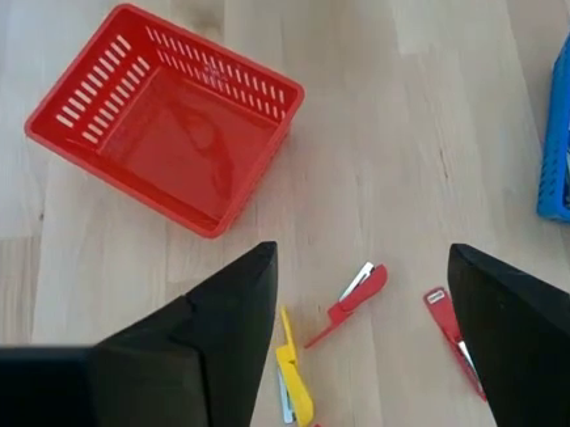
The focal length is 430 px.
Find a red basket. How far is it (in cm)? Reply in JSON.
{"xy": [164, 113], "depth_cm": 33.2}
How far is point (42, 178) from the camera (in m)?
0.324
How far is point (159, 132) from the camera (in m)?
0.328
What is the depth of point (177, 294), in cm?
29.6
